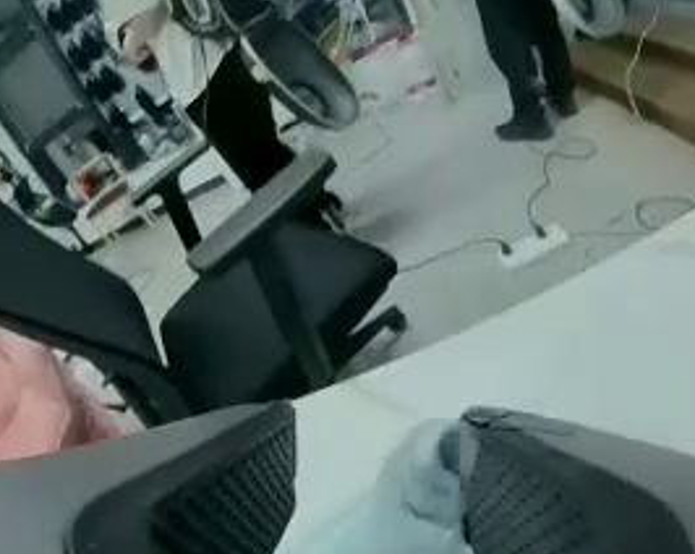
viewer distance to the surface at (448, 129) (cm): 193
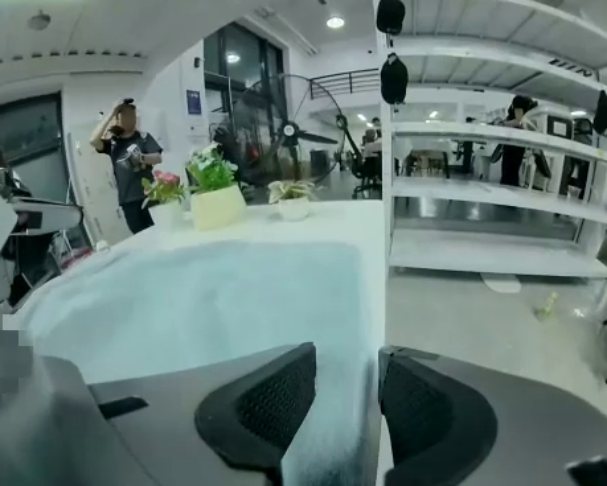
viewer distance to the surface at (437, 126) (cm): 80
